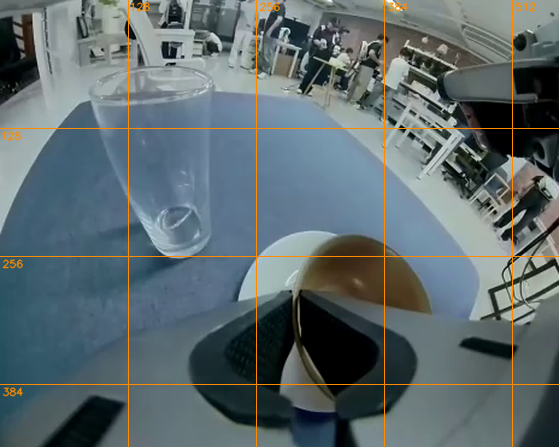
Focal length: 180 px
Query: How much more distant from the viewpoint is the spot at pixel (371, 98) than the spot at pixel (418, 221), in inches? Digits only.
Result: 127.9
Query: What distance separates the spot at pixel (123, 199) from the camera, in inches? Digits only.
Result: 6.3
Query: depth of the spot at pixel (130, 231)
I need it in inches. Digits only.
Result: 5.8
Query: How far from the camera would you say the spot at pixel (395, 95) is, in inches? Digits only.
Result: 128.3
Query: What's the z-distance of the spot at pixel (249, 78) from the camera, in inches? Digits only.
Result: 112.8
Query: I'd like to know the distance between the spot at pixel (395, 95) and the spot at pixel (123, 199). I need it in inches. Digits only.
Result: 205.9
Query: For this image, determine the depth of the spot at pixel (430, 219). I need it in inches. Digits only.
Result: 10.8
